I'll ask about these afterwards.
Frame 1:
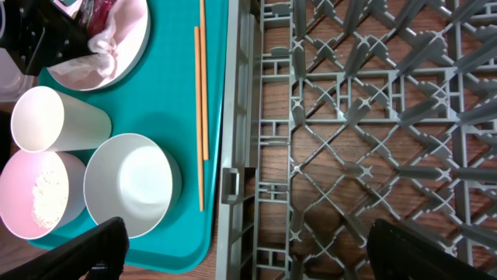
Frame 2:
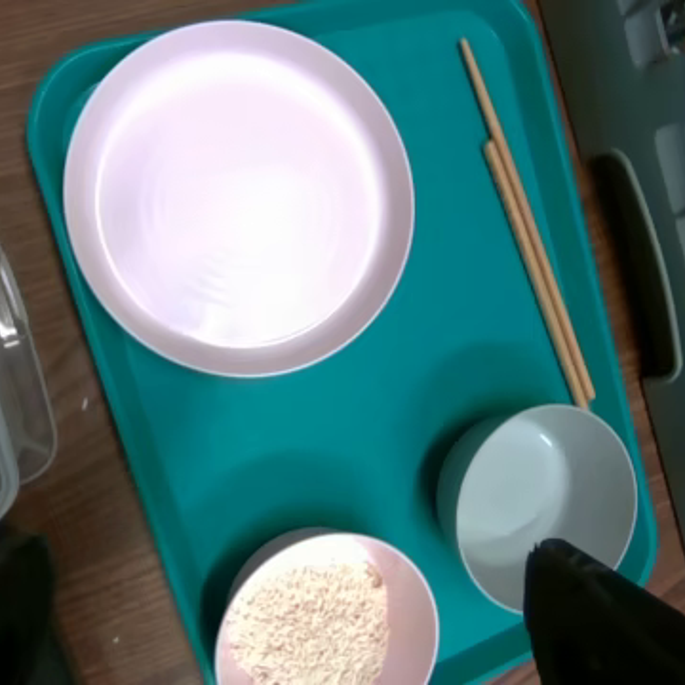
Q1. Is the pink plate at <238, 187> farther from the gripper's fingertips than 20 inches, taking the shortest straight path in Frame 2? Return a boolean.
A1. False

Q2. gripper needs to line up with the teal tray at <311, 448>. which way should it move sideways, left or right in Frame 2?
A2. right

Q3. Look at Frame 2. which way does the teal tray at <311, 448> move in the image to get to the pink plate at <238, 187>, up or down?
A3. up

